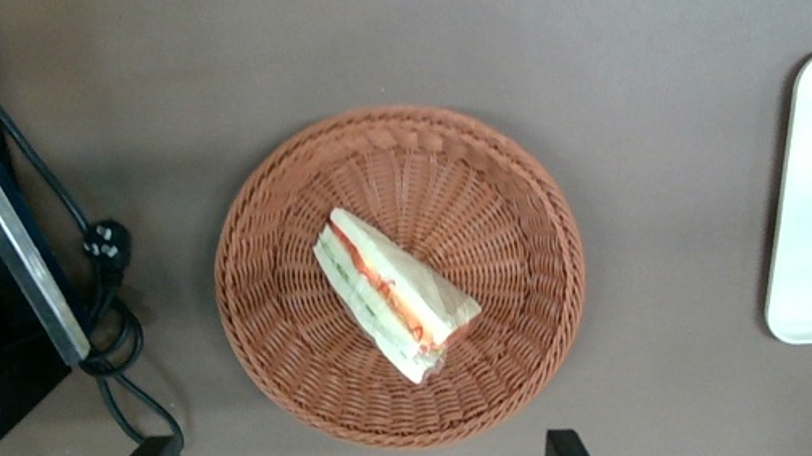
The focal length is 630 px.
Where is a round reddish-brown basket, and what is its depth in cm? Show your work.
Position in the image: (271, 342)
Endpoints: (215, 277), (584, 277)
Size in the image = 584 - 215 = 369 px
Actual size ~ 29.0 cm
Depth = focal length * actual size / size in the image = 630 * 29.0 / 369 = 49.5 cm
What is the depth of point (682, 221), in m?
0.547
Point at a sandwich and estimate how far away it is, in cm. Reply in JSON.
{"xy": [393, 295], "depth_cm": 45.3}
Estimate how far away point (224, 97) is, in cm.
50.0
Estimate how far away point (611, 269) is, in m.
0.559
